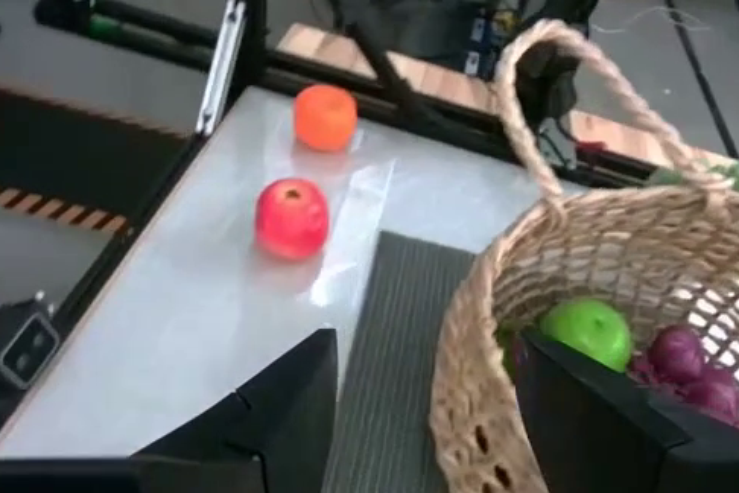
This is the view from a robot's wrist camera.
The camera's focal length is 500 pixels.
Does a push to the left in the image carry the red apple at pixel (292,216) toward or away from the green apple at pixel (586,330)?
away from
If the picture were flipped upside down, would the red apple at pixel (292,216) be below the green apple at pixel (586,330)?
yes
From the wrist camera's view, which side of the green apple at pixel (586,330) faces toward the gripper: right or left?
left
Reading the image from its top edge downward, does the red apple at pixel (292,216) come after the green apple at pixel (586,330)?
no
